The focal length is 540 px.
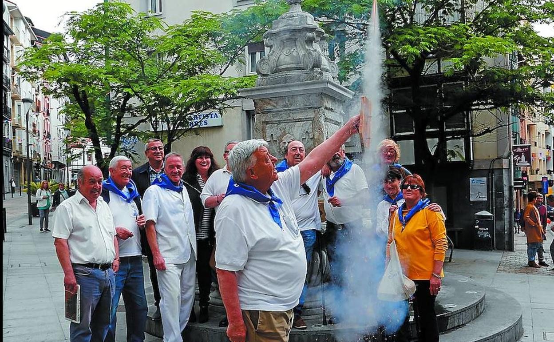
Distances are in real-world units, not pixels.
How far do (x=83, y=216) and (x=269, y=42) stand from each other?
306 centimetres

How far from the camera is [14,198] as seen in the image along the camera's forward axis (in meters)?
39.5

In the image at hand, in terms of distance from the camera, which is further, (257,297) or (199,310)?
(199,310)

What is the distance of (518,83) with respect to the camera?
13.7 m

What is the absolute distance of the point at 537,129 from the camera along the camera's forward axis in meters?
51.0

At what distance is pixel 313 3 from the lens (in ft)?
39.0

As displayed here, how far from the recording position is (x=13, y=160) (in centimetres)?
5275

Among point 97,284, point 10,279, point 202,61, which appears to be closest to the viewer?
point 97,284

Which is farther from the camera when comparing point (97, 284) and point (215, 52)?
point (215, 52)

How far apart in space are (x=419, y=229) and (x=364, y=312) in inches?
43.5

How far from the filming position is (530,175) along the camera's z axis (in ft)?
157

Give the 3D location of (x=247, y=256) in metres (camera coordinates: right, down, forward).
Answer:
(-0.15, 0.44, 2.79)

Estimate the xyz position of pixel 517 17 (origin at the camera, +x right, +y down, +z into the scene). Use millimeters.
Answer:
(5992, -3834, 13453)

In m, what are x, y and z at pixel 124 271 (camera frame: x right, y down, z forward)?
(-1.35, 0.89, 4.76)

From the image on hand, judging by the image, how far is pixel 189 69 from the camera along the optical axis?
1348 centimetres

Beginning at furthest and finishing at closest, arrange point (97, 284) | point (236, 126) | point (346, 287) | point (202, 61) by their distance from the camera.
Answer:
point (236, 126) > point (202, 61) > point (346, 287) > point (97, 284)

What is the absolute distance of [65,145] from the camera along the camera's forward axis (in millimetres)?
16156

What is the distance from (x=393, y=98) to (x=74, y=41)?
8.55 metres

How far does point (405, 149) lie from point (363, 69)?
8419 millimetres

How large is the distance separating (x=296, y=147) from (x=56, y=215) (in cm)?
207

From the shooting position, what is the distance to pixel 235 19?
13617 millimetres

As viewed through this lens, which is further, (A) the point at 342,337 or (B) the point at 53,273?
(B) the point at 53,273

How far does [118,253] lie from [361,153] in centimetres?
320
